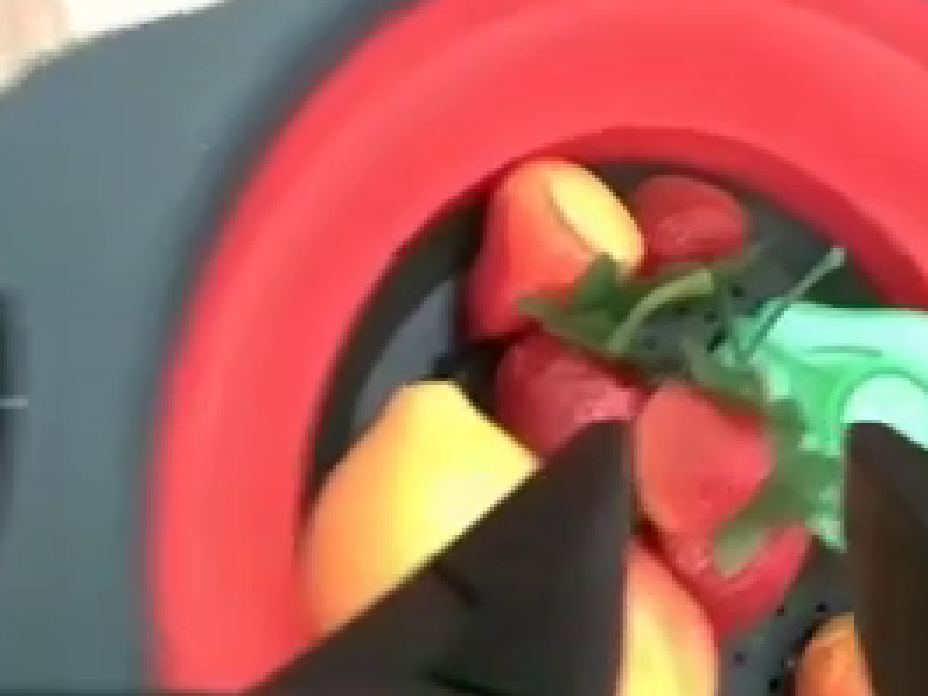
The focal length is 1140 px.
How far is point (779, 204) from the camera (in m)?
0.238
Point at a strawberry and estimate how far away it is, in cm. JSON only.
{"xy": [555, 389], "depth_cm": 19.3}
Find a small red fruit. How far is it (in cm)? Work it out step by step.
Pixel: (695, 438)
Edges: (663, 533), (720, 405)
Apparent size = √((720 − 663)² + (533 − 405)²) = 140 px
True size ≈ 2.3 cm
Distance = focal length × true size ÷ apparent size = 1140 × 2.3 ÷ 140 = 18.7 cm
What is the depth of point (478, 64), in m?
0.182
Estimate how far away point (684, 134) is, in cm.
22.1
